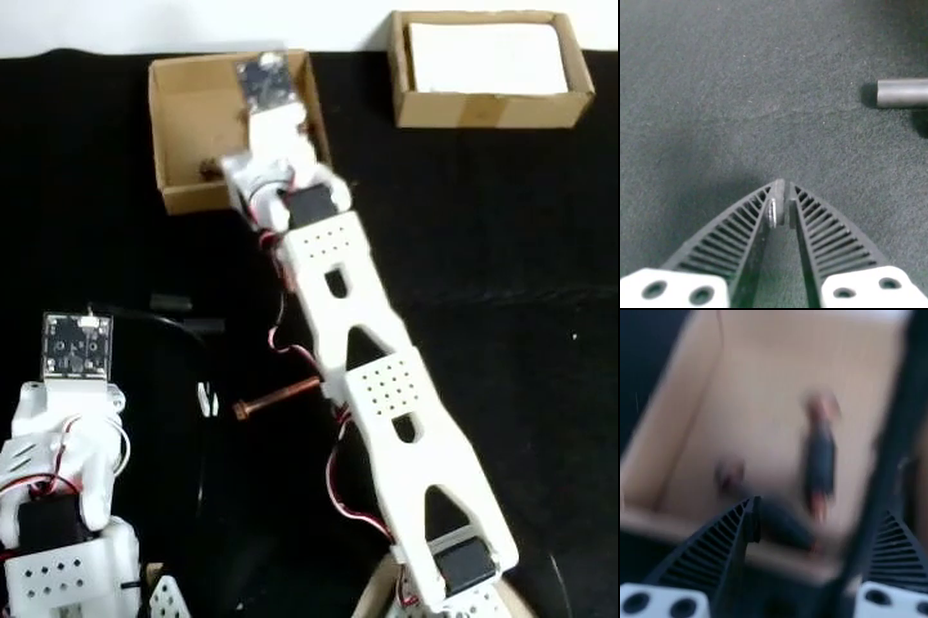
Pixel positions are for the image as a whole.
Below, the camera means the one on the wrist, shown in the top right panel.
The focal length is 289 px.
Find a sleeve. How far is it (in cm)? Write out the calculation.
Location: (907, 93)
Endpoints: (907, 78), (908, 107)
Size in pixels = √((908 − 907)² + (107 − 78)²) = 29 px
Physical size ≈ 1.7 cm
Distance from the camera = focal length × physical size / size in pixels = 289 × 1.7 / 29 = 16.9 cm
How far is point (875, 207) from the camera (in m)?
0.163
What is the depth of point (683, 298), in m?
0.068
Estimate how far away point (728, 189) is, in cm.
18.8
